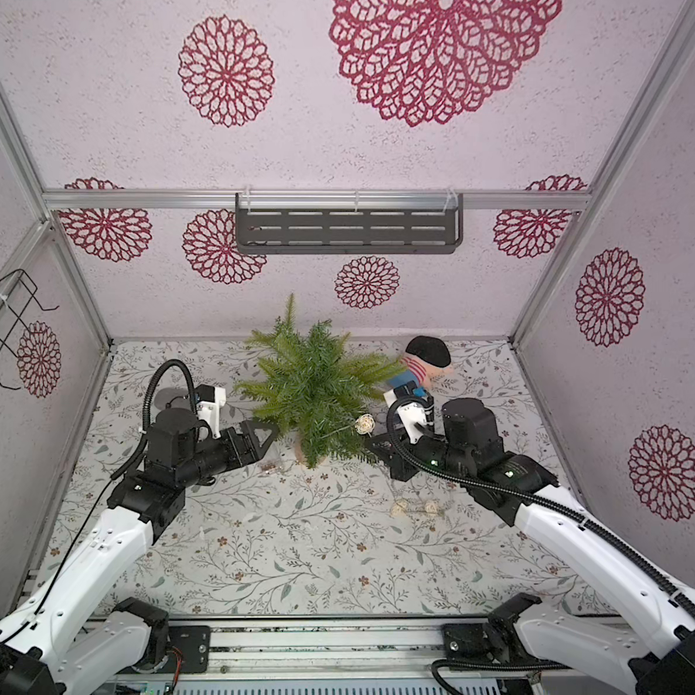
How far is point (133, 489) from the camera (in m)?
0.582
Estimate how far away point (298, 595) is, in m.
0.816
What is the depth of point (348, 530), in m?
0.895
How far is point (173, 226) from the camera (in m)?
1.009
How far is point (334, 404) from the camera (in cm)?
73.8
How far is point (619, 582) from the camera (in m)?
0.450
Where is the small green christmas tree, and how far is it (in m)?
(314, 388), 0.769 m
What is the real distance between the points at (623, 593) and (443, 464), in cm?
24.7
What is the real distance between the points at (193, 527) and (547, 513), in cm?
65.3
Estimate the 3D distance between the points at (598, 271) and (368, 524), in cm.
75.5
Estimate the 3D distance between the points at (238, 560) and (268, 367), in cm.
38.6
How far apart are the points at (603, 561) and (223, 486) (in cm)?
69.2
